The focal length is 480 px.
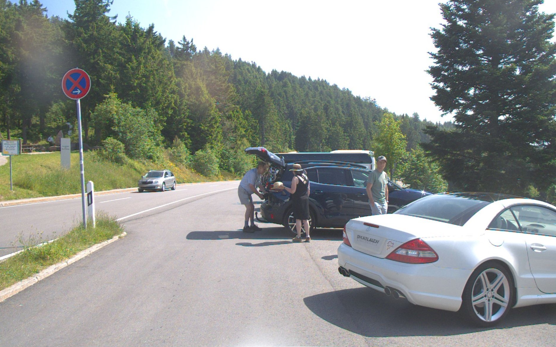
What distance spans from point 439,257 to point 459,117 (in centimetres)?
1596

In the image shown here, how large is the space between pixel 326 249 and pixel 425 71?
14771mm

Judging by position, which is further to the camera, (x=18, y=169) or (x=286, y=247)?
(x=18, y=169)

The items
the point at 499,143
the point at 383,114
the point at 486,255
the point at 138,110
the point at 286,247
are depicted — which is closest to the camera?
the point at 486,255

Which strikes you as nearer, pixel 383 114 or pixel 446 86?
pixel 446 86

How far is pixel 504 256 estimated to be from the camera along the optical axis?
492 cm

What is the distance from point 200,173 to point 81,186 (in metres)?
39.7

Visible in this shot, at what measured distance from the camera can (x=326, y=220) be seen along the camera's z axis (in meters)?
10.8

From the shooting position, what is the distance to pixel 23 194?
26713 millimetres

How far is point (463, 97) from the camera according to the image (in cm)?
2014

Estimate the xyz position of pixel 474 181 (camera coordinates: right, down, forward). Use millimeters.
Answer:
(7803, 316, 18830)

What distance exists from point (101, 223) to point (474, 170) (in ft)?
57.8

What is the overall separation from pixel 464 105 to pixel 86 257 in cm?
1604

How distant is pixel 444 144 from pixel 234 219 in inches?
394

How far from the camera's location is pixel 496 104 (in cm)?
1897

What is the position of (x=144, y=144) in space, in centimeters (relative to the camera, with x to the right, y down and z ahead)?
(-1487, -305, 5310)

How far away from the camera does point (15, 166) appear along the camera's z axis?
34063mm

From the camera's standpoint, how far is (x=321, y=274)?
7.05m

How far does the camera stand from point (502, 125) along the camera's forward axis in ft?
64.0

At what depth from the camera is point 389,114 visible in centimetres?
2604

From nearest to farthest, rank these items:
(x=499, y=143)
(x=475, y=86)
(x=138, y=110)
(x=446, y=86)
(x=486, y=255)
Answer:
(x=486, y=255) < (x=499, y=143) < (x=475, y=86) < (x=446, y=86) < (x=138, y=110)

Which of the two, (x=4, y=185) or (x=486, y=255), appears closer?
(x=486, y=255)

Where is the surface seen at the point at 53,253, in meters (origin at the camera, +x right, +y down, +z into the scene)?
(-3.46, 1.17, 7.36)
